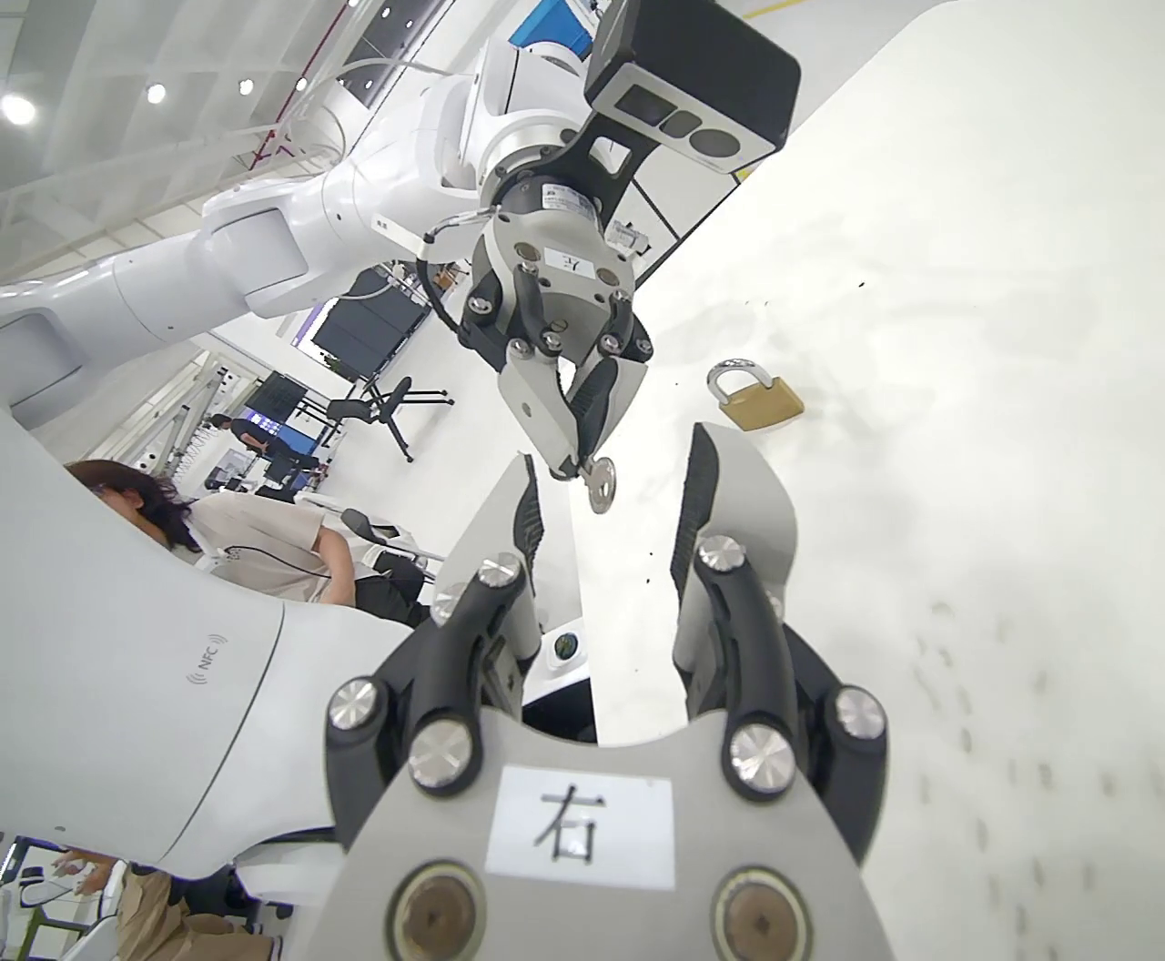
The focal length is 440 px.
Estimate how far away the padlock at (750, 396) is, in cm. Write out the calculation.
True size ≈ 3.8 cm
Edge pixels: (730, 417), (770, 377)
Size in pixels = sqrt((770 - 730)^2 + (417 - 377)^2) = 57 px
Depth = focal length * true size / size in pixels = 440 * 3.8 / 57 = 29.3 cm
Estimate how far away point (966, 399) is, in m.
0.209
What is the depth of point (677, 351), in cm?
42.9
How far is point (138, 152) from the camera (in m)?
3.580
